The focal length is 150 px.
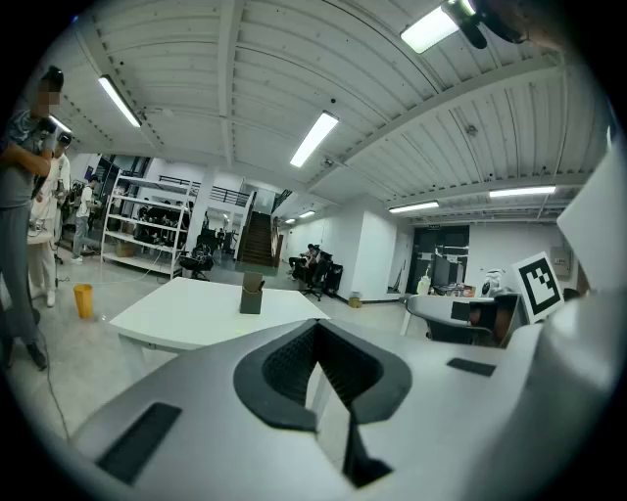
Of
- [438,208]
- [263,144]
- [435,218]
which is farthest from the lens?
[435,218]

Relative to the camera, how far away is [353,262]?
3497 mm

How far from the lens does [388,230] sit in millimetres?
3868

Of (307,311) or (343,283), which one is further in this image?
(343,283)

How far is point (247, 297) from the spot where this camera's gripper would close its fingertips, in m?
0.525

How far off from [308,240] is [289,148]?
3.458 metres

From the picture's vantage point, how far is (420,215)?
12.257 ft

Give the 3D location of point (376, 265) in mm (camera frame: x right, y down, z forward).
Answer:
(1650, 453, 3719)

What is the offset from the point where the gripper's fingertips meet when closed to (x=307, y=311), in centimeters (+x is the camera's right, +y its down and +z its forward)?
(-4.4, 26.9, 60.7)

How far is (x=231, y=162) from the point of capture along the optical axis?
9.079 feet

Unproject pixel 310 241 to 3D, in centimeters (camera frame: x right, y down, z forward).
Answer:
(-15.0, -27.0, 534.7)

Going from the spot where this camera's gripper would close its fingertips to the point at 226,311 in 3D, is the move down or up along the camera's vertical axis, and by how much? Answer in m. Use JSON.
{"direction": "down", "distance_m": 0.206}

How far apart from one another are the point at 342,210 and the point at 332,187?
855 mm

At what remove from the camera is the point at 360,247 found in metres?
3.441

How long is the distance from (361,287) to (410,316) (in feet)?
7.559

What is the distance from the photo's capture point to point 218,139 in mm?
2178

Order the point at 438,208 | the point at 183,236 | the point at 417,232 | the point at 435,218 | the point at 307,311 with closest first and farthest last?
1. the point at 307,311
2. the point at 183,236
3. the point at 438,208
4. the point at 435,218
5. the point at 417,232

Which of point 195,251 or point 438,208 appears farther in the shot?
point 438,208

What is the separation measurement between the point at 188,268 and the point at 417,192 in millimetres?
4861

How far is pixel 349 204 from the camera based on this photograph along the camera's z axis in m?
3.983

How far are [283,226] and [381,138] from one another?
4606 millimetres

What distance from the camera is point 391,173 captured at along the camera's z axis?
98.27 inches

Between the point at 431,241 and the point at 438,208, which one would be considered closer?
the point at 438,208

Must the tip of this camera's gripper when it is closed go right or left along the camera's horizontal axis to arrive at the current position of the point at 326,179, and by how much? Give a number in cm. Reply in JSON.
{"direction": "right", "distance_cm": 25.7}

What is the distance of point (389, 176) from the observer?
2598 millimetres

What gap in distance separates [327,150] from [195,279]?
3349 millimetres

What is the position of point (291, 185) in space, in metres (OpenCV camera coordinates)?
(-0.575, -1.604, 3.550)
